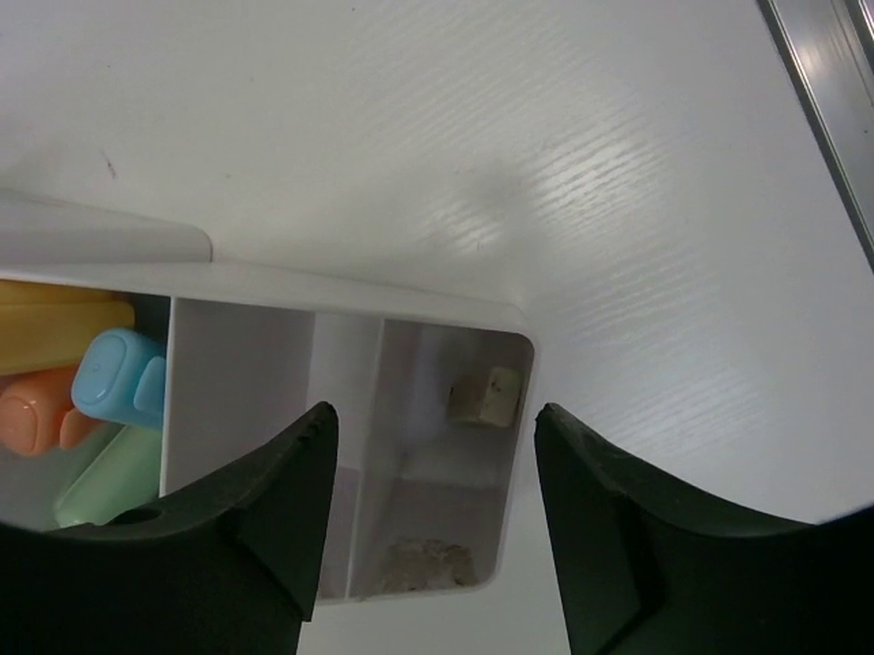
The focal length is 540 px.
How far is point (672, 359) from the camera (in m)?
0.235
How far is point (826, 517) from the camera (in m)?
0.242
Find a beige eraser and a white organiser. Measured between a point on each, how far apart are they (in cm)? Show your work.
Beige eraser: at (484, 399), depth ≈ 20.2 cm
White organiser: at (268, 341), depth ≈ 19.8 cm
Gap across the image ≈ 8.3 cm
Depth gap = 20.2 - 19.8 = 0.4 cm
Total distance = √(gap across the image² + depth gap²) = √(8.3² + 0.4²) = 8.3 cm
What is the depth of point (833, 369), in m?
0.229
